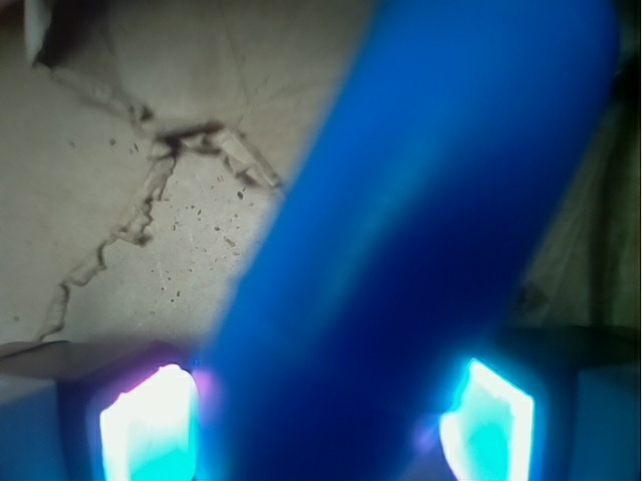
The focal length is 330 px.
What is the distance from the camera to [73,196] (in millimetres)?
95

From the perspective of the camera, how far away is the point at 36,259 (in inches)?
3.75

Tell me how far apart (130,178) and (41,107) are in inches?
1.40

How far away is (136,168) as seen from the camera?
3.71 inches

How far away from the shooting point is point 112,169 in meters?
0.095

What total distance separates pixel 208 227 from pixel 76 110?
53 millimetres

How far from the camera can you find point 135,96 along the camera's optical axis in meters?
0.092

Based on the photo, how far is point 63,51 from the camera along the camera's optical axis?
89mm

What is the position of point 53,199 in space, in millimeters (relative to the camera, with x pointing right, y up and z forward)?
(-75, 14, 95)

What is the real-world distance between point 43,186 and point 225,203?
5.6 cm

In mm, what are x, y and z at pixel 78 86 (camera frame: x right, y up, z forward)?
(-67, 47, 92)

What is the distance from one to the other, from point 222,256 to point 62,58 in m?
0.075

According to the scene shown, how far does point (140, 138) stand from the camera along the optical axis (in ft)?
0.306

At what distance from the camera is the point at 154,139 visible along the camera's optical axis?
0.093 metres

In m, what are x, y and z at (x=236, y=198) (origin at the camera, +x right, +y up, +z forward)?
(-0.019, 0.013, 0.094)

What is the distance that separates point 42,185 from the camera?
94 millimetres

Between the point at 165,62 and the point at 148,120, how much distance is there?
0.017 m
